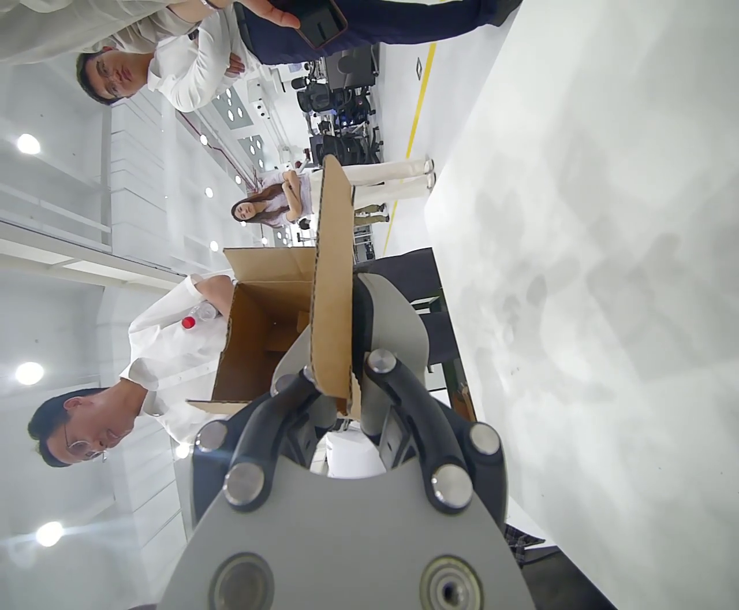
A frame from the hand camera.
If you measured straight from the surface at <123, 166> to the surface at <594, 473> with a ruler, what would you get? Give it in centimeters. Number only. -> 603.0
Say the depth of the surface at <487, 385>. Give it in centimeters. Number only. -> 48.5
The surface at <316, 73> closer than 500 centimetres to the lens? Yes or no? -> yes
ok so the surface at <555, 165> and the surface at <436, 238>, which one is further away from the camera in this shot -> surface at <436, 238>
